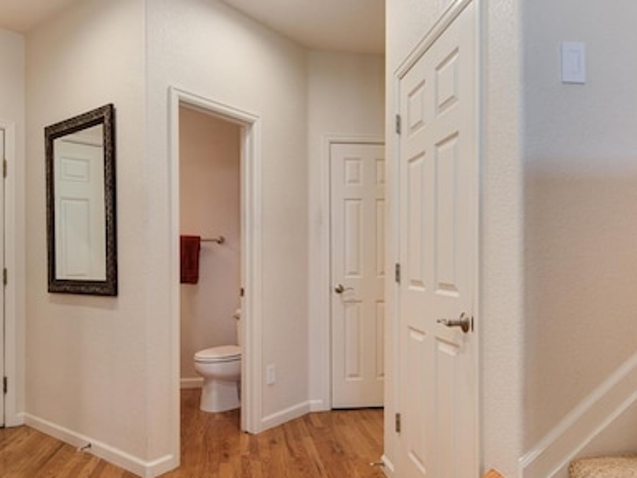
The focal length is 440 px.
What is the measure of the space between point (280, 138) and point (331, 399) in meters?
1.88

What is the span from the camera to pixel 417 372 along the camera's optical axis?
1867 millimetres

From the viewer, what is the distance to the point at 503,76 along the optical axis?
1326 millimetres

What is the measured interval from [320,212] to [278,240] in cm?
44

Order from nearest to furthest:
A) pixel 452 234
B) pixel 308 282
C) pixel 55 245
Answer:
pixel 452 234
pixel 55 245
pixel 308 282

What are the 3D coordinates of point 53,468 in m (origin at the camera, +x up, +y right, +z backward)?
(-1.20, -1.38, -2.17)

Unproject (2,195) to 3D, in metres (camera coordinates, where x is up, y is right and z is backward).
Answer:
(0.27, -2.07, -2.79)

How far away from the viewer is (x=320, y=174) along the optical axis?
3.16m

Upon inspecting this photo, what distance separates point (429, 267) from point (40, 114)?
2.60 metres

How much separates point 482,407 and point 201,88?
2.09 meters

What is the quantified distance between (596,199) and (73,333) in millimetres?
2635

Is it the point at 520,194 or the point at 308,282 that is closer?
the point at 520,194

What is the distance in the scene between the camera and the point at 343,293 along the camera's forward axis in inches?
125

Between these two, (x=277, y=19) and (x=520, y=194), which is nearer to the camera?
(x=520, y=194)

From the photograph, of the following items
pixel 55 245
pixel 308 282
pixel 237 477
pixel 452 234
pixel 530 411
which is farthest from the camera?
pixel 308 282

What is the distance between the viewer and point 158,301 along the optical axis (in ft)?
7.18

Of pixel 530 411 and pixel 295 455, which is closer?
pixel 530 411

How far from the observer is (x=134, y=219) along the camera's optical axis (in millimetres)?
2224

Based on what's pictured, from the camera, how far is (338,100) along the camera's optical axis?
3256mm

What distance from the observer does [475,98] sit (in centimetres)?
144

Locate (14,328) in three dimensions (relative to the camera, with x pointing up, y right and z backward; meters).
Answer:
(-0.60, -2.02, -2.79)

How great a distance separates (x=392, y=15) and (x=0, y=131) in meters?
2.53

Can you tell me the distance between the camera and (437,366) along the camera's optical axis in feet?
5.53
